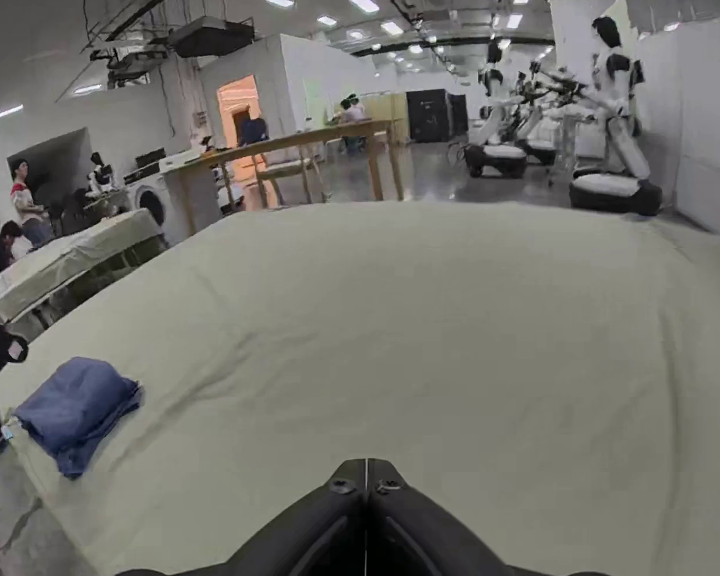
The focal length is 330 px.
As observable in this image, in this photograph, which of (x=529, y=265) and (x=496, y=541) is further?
(x=529, y=265)

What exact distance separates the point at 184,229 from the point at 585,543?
292.0cm

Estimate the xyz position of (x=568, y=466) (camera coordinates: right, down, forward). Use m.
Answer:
(0.189, 0.156, 0.229)

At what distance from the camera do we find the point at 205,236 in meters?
1.15

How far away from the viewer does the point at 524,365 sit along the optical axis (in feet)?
1.16

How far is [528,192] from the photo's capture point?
2.86 metres

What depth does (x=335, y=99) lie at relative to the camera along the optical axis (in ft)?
24.39

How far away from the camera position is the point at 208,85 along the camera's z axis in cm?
646.2

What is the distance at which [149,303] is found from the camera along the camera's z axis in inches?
26.98

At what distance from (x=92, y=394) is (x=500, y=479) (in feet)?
1.61

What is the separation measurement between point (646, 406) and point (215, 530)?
0.46 m

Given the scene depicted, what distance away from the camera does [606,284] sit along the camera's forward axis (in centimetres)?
48.4

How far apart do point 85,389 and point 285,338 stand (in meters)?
0.30

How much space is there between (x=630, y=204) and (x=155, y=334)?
2.59 metres

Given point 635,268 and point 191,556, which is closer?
point 191,556

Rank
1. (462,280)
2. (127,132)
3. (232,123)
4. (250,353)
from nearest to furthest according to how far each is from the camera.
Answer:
(250,353) < (462,280) < (127,132) < (232,123)

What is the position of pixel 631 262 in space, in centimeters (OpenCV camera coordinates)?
(56.4, -6.9, 54.0)

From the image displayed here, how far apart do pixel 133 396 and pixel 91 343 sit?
30.9 cm

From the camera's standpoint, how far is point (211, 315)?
57.1cm

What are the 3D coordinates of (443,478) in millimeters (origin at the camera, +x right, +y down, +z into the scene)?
(73, 164, 248)

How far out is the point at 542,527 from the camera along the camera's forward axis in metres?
0.19

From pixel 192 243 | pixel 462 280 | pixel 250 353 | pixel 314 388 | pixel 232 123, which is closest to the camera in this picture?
pixel 314 388
